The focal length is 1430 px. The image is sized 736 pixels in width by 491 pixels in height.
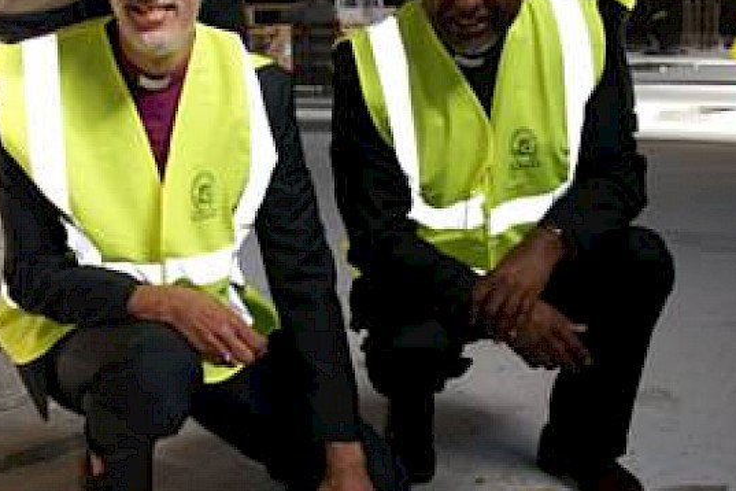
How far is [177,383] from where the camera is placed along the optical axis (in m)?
1.71

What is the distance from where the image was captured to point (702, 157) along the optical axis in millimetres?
6015

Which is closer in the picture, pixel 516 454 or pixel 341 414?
pixel 341 414

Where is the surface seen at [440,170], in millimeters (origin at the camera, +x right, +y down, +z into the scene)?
(104, -107, 2054)

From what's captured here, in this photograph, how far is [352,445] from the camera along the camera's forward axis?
1865 mm

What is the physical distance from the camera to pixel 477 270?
2.06 metres

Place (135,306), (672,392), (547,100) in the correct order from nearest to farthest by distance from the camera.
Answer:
(135,306), (547,100), (672,392)

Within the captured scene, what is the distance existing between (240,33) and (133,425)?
985 millimetres

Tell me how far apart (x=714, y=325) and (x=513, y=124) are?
1.28m

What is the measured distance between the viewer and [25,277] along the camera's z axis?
1.79 m

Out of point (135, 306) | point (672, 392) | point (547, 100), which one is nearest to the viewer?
point (135, 306)

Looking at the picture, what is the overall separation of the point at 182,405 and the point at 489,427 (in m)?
0.88

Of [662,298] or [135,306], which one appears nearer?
[135,306]

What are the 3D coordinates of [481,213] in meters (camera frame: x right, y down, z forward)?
(0.16, -0.05, 2.05)

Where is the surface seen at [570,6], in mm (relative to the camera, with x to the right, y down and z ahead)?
(298, -351, 2108)

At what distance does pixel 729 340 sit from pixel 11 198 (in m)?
1.72

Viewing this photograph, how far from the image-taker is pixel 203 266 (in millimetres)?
1843

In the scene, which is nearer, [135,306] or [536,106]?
[135,306]

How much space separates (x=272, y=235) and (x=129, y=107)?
0.25 metres

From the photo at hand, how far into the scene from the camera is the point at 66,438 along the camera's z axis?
244 cm

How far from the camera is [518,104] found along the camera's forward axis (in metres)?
2.04

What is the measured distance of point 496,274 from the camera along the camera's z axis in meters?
1.93

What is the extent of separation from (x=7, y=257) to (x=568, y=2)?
2.92ft
